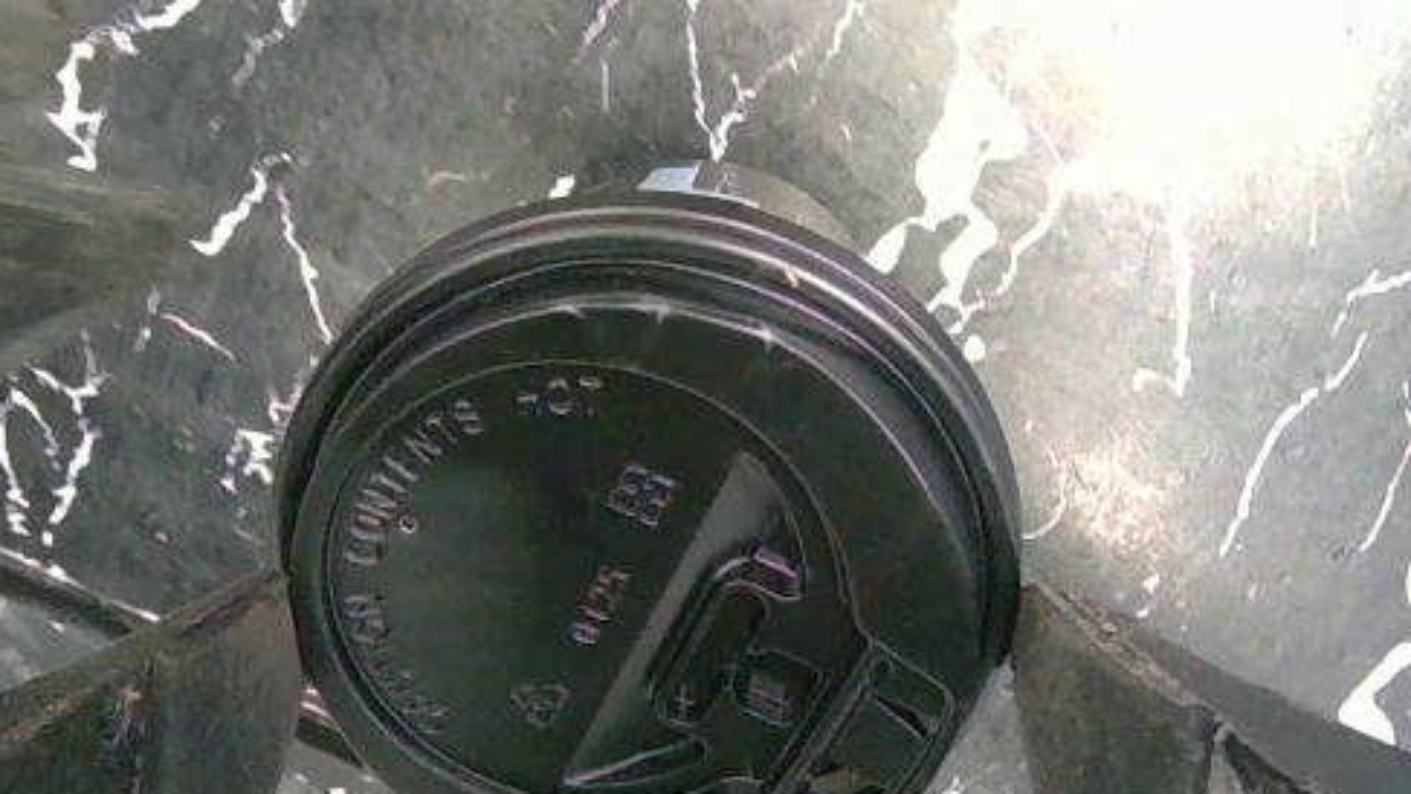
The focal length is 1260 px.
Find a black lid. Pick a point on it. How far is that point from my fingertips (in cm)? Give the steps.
Where the fingertips would meet: at (651, 602), depth ≈ 14.9 cm
Black lid: at (650, 470), depth ≈ 13.4 cm
Forward = object depth - fingertip depth = 13.4 - 14.9 = -1.5 cm
Right of the fingertips ≈ 0.1 cm
Down from the fingertips ≈ -1.6 cm
Distance = √(forward² + right² + down²) = √((-1.5)² + 0.1² + (-1.6)²) = 2.2 cm
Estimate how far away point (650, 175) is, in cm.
24.9
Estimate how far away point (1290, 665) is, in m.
0.279
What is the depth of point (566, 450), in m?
0.134
